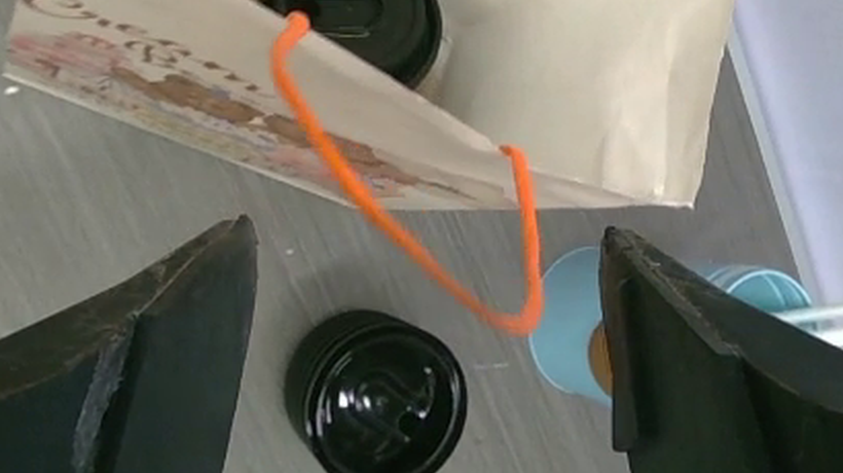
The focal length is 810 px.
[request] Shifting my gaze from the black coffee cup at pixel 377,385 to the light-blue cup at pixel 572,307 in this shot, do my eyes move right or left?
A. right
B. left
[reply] A
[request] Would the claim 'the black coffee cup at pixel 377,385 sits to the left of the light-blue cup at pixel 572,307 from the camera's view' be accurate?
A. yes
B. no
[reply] A
